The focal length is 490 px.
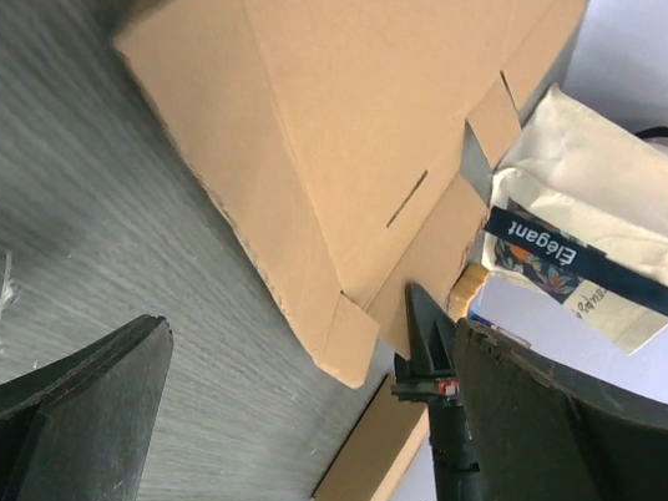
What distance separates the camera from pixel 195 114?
0.157 m

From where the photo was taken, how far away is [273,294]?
0.247m

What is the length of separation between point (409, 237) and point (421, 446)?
1.805 feet

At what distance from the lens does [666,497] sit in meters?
0.061

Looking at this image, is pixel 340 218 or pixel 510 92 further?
pixel 510 92

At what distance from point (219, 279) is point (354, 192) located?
0.360ft

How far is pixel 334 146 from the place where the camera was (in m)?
0.256

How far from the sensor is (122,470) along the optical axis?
0.112 m

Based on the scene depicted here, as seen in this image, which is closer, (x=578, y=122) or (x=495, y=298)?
(x=578, y=122)

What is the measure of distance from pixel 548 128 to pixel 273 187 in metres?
0.509

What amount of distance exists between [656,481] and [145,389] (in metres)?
0.113

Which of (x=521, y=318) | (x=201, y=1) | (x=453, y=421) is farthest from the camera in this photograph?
(x=521, y=318)

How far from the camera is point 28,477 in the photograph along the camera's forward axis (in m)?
0.075

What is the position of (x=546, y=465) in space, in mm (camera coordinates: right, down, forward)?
(40, 41, 91)

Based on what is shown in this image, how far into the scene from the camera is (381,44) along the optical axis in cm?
25.0

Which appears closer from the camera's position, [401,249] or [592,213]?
[401,249]

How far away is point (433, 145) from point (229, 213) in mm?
231

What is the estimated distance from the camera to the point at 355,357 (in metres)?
0.371

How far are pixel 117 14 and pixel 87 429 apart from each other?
0.106 metres

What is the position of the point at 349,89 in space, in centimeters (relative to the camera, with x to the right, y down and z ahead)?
(0.7, -7.9, 24.4)

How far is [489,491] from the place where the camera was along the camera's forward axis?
0.398 feet

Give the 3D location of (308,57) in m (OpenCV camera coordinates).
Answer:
(-0.011, -0.080, 0.206)

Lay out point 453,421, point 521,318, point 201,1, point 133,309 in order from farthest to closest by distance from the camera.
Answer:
point 521,318 → point 453,421 → point 133,309 → point 201,1
